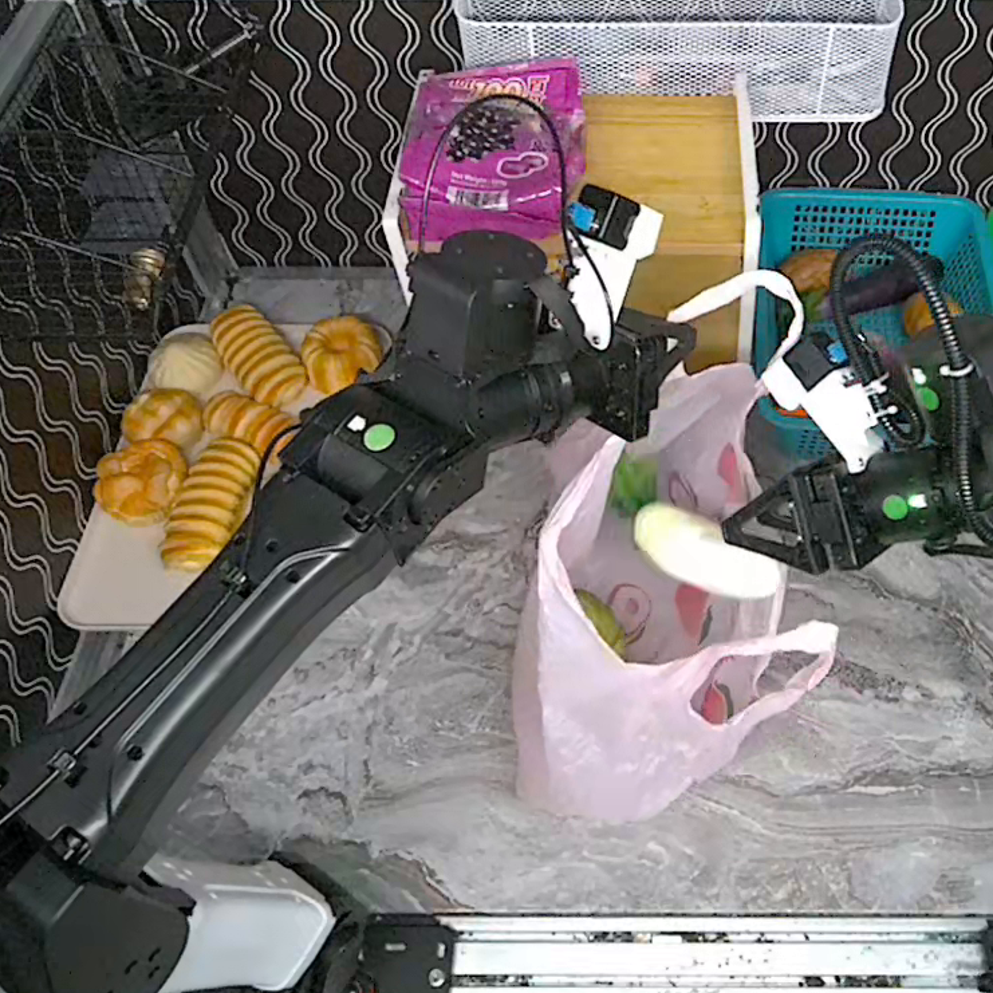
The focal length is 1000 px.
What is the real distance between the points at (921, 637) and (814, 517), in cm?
38.9
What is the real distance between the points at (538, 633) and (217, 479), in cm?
46.8
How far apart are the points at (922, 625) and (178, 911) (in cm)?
68.0
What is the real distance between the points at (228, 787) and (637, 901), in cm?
36.0
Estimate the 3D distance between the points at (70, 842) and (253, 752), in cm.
50.8
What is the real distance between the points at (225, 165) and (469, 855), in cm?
79.8
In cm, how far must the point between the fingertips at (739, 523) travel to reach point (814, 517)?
8.8
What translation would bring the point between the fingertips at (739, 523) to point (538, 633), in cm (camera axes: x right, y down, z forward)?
-14.1, 7.8, 0.6
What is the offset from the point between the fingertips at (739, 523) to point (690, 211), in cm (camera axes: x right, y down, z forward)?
-2.8, -23.8, 11.9
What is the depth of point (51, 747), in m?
0.41
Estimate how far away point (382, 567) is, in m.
0.50
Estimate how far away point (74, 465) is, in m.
0.97
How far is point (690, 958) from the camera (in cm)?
77.4
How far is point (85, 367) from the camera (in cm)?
99.4
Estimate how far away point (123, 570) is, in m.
0.97
